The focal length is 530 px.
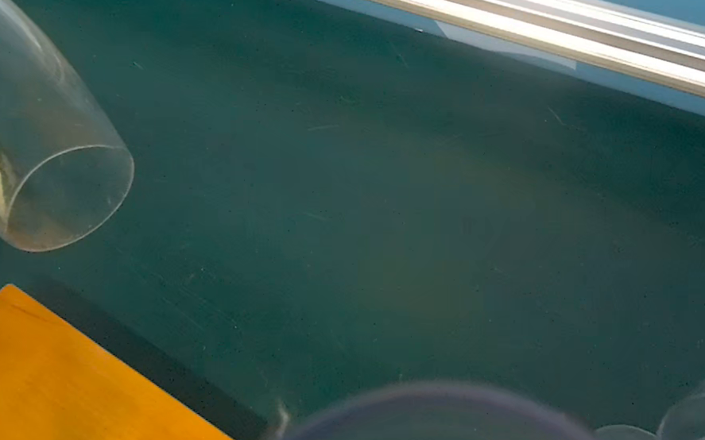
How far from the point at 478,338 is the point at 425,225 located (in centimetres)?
8.1

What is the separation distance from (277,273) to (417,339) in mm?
101

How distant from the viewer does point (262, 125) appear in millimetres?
436

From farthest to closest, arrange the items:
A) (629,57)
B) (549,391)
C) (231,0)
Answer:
(231,0) > (629,57) > (549,391)

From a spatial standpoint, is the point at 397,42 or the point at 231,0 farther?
the point at 231,0

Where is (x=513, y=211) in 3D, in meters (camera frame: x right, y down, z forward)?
(0.116, -0.007, 0.370)

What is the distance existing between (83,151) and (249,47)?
0.310 metres

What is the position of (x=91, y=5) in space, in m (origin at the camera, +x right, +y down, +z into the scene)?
(-0.259, -0.203, 0.545)

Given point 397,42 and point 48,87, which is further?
point 397,42

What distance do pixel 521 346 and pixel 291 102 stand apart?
254 mm

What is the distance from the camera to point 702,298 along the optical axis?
1.060ft

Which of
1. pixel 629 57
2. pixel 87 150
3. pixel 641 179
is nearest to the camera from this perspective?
pixel 87 150

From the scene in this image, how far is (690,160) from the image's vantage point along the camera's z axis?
0.373 metres

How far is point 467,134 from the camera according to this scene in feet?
1.339

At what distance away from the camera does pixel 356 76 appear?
454mm

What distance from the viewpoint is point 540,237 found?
1.172 feet

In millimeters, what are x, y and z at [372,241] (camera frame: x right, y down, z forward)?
(16, 11, 370)

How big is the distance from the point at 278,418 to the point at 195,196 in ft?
0.541

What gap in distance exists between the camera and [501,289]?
0.343 meters

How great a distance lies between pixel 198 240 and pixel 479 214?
196mm

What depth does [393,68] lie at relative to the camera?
454 mm

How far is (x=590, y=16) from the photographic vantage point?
352mm

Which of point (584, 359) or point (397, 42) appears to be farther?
point (397, 42)
